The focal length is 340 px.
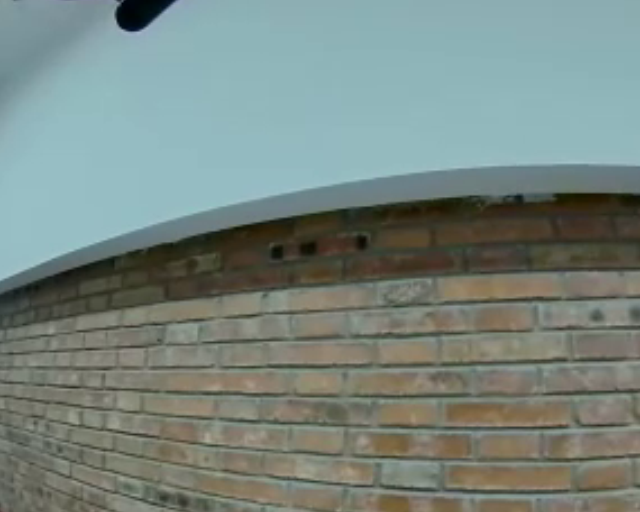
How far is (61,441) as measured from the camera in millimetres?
865

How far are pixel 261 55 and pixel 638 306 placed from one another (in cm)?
102.9

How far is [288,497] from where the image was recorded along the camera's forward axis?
0.583 metres

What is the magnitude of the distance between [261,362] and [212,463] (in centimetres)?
27.1

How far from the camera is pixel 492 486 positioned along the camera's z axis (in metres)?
0.476

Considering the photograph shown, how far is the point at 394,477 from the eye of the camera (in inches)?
21.17

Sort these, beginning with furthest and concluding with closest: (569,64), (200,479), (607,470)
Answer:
(200,479)
(569,64)
(607,470)

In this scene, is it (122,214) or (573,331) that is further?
(122,214)

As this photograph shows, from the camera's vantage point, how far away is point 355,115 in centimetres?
68.5

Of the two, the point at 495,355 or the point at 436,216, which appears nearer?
the point at 495,355

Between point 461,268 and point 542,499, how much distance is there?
0.475m

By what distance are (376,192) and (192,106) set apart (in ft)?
1.855

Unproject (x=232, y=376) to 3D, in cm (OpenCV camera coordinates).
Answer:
(-20.3, 26.6, 72.5)

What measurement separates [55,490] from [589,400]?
156.6 centimetres

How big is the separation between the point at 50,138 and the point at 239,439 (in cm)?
139.7

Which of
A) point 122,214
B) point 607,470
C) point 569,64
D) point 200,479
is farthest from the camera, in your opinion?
point 122,214

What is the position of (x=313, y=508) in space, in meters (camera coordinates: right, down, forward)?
(-0.019, 0.503, 0.559)

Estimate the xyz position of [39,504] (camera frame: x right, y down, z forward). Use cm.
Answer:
(-107.7, 83.4, 83.0)

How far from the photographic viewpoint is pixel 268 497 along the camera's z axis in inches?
23.43

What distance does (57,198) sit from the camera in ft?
3.350

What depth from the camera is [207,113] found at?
84.6 centimetres

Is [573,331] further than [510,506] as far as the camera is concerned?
Yes

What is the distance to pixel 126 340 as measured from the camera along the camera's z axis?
2.884 feet
